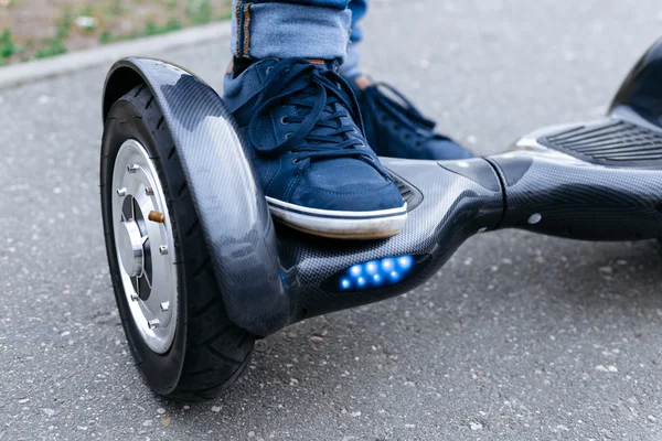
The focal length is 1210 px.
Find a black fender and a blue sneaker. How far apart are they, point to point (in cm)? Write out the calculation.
Black fender: pixel (217, 190), depth ≈ 91.9 cm
Blue sneaker: pixel (312, 151), depth ≈ 100.7 cm
Gap in the image plane ≈ 7.9 cm
Depth gap = 100.7 - 91.9 = 8.8 cm
Total distance = √(gap in the image plane² + depth gap²) = √(7.9² + 8.8²) = 11.8 cm
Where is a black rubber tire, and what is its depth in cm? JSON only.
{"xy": [198, 288], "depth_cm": 92.5}
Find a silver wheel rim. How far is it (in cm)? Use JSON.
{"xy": [143, 245], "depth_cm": 101.8}
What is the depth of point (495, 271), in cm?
128.8
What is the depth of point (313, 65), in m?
1.050
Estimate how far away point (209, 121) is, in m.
0.947
